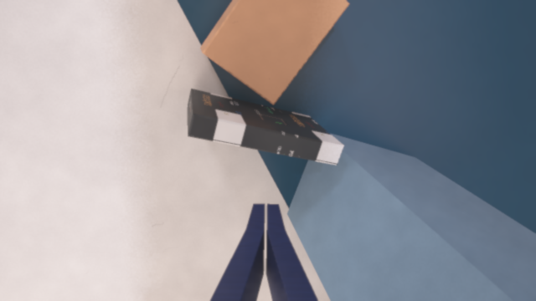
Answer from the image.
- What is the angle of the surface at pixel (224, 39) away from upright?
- roughly 90 degrees
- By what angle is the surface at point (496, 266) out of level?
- roughly 90 degrees
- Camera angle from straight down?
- roughly 25 degrees
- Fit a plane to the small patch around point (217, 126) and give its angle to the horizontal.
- roughly 0 degrees
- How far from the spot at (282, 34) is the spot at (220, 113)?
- roughly 53 millimetres
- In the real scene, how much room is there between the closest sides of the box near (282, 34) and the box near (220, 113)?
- roughly 7 millimetres
